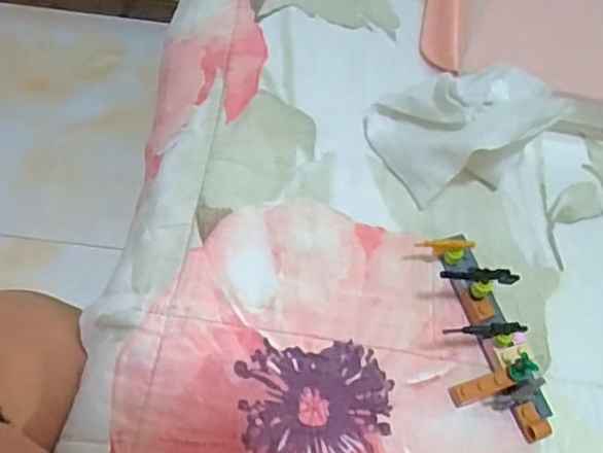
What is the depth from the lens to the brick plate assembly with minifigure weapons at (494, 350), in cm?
28.0
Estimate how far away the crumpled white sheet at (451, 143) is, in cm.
33.0
